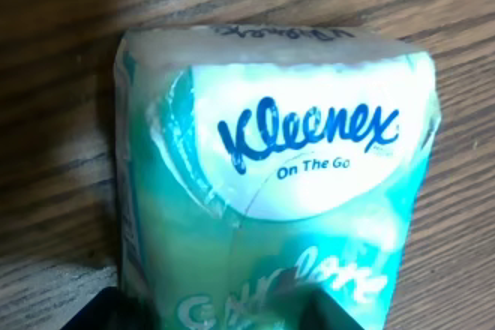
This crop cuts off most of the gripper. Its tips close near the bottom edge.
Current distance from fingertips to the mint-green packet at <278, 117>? 4.4 centimeters
